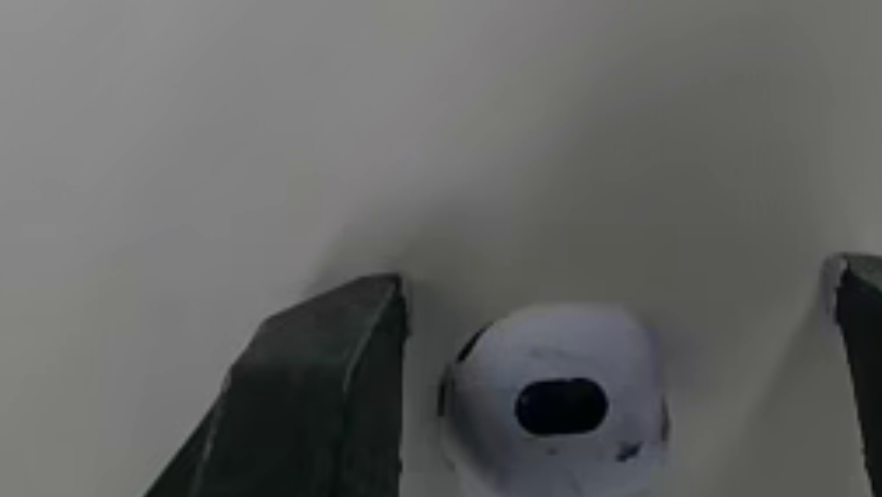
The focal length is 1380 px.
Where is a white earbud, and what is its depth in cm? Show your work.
Position in the image: (547, 404)
Endpoints: (460, 474), (652, 474)
Apparent span = 652 - 460 = 192 px
Real span: about 1.5 cm
Distance = focal length * real span / apparent span = 1380 * 1.5 / 192 = 10.8 cm
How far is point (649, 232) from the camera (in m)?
0.098
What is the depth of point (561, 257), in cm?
9.9
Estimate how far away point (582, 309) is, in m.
0.101
